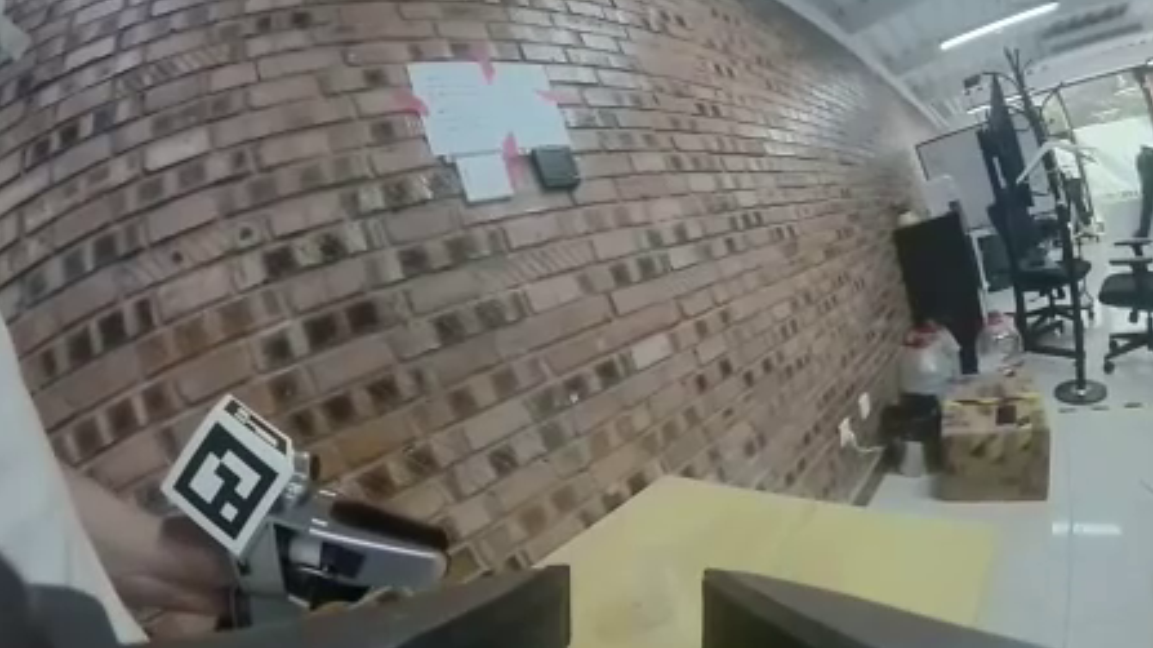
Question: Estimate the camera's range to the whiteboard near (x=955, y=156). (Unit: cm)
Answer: 240.5 cm

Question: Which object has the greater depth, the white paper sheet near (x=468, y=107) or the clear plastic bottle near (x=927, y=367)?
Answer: the clear plastic bottle

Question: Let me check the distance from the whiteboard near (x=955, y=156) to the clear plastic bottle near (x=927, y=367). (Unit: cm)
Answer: 230.2 cm

